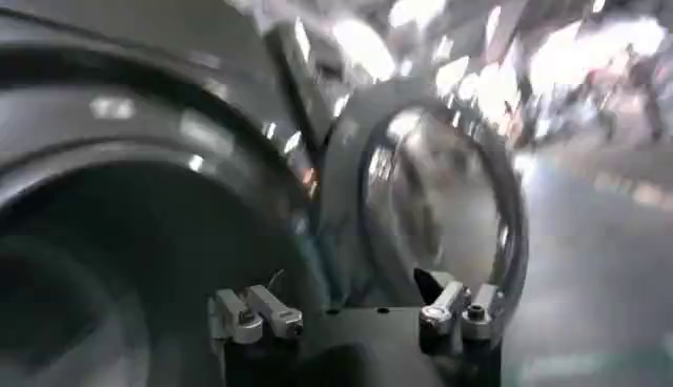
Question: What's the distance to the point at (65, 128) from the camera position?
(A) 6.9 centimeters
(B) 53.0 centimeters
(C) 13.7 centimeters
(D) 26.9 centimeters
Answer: D

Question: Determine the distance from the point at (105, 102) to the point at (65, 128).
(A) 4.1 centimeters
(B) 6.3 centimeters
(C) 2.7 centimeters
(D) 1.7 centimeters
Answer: A

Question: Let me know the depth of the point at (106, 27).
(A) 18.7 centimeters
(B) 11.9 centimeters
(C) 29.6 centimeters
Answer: C

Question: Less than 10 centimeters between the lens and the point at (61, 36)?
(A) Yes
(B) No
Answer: B

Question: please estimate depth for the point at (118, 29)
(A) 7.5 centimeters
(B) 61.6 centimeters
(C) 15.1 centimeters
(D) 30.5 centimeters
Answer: D

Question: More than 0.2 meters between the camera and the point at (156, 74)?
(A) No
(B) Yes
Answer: B

